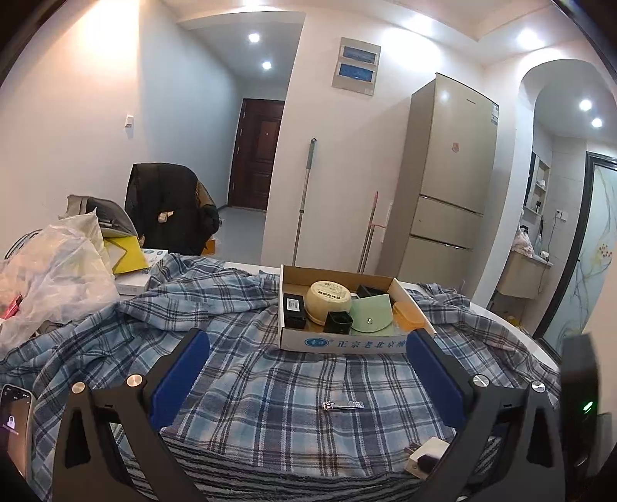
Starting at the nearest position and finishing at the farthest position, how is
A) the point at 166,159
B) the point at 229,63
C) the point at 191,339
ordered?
the point at 191,339 < the point at 166,159 < the point at 229,63

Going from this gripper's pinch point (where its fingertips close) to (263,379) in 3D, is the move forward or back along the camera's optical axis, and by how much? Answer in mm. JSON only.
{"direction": "forward", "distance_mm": 105}

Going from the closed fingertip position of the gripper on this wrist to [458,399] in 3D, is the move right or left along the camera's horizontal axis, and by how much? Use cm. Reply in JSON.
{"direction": "right", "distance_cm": 5.0}

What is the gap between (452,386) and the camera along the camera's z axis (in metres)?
0.06

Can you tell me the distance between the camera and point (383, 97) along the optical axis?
1406 millimetres

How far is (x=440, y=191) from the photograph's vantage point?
47.06 inches

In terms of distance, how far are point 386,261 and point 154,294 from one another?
158.5cm

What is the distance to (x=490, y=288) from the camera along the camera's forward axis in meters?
1.51

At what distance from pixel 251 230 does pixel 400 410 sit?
10.195 ft

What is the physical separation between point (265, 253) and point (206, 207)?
2.157ft

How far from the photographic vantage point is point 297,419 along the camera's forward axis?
7.94 inches

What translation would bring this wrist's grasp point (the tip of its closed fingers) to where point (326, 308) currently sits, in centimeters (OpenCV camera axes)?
(2.6, 3.5, 21.1)

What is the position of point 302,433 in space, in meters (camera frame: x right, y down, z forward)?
(-0.006, 0.167, 0.186)

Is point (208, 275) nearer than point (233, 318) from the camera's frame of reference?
No

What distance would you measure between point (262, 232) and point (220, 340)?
2.94 meters

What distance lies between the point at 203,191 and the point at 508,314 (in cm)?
317.4

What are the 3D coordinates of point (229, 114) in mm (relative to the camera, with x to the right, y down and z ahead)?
(-1322, -2439, 3271)

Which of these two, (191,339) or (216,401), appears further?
(216,401)

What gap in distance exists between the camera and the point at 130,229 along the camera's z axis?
44.9 cm

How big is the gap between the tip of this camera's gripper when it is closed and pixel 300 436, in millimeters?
143

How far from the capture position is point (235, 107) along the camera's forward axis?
3.44m

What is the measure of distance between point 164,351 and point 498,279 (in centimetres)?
213.6

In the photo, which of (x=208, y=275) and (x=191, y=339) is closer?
(x=191, y=339)

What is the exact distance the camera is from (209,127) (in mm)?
2750

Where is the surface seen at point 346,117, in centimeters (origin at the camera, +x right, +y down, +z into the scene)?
(28.1, -104.1, 148.8)

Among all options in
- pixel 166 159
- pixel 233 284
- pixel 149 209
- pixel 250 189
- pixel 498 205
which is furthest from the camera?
pixel 250 189

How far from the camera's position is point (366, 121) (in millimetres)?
1489
